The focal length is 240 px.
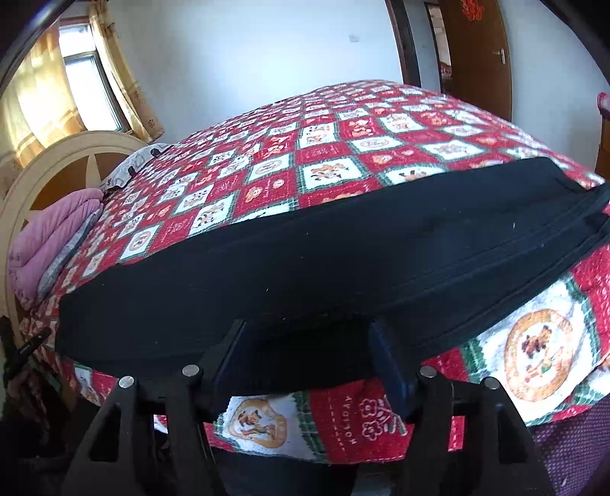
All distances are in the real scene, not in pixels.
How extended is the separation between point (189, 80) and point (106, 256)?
2.312 metres

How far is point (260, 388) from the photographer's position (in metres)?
0.144

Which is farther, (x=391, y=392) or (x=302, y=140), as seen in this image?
(x=302, y=140)

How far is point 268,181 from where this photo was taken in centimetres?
34.5

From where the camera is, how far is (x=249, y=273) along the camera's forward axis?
0.645 feet

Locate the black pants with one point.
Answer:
(343, 260)

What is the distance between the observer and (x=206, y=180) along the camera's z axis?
1.571 ft

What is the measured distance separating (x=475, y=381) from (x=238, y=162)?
1.845 ft

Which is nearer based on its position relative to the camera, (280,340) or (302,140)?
(280,340)

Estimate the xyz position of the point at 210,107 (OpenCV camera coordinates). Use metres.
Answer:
(-0.986, -1.586, 1.851)

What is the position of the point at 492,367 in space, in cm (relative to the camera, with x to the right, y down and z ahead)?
(9.8, 5.5, 8.5)

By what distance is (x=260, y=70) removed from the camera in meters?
1.652

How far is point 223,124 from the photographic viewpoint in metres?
1.139

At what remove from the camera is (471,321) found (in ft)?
0.345

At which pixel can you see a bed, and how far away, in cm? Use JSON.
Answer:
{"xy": [400, 126], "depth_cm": 41.4}

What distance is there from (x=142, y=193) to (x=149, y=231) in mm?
396

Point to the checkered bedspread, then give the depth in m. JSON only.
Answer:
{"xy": [332, 168], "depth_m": 0.313}

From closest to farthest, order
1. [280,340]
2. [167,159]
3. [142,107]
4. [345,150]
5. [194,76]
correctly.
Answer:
[280,340], [345,150], [167,159], [142,107], [194,76]

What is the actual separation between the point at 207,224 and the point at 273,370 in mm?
252

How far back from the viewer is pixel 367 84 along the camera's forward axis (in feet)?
2.943

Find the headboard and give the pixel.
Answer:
(57, 160)
